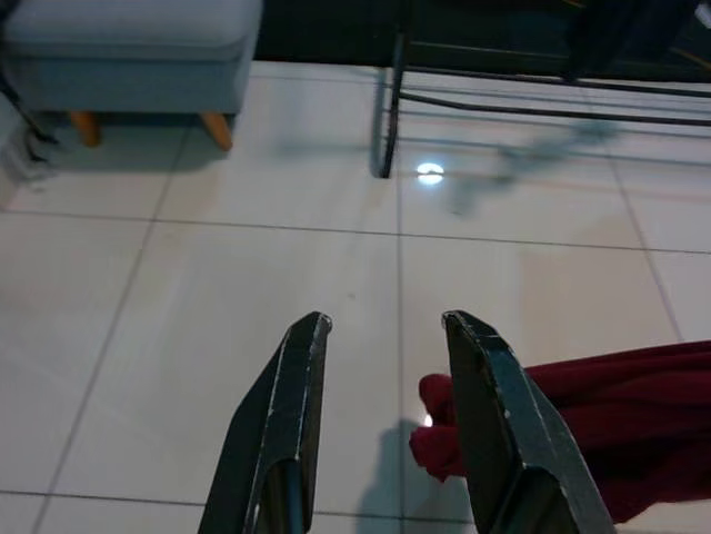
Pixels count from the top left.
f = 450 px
Operator: Pixel x=571, y=468 — depth?
A. 3.1 cm
B. 6.5 cm
Robot: B
Operator: More than 50 cm between the camera and pixel x=106, y=23?
A. No
B. Yes
Robot: B
Operator: Work out how far pixel x=439, y=266 is from pixel x=64, y=496.
A. 39.3 cm
B. 76.4 cm
C. 20.2 cm
Robot: B
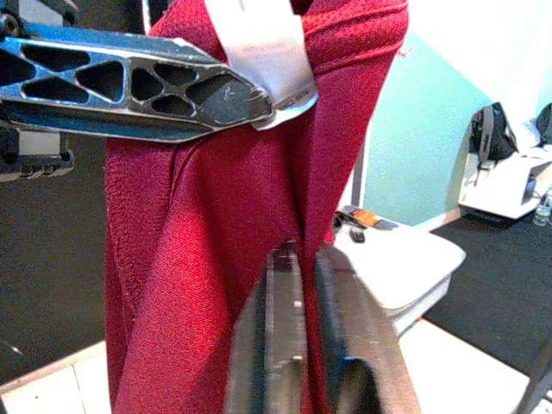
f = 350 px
Operator: Pixel x=354, y=69 — depth?
A. 28.6 cm
B. 8.7 cm
C. 15.7 cm
Robot: B
Operator: More than 4 cm between the camera and pixel x=360, y=35?
A. No
B. Yes
Robot: B
Operator: Work out how far pixel x=341, y=311 is from pixel x=341, y=137.
A. 4.4 cm
B. 9.1 cm
Robot: A
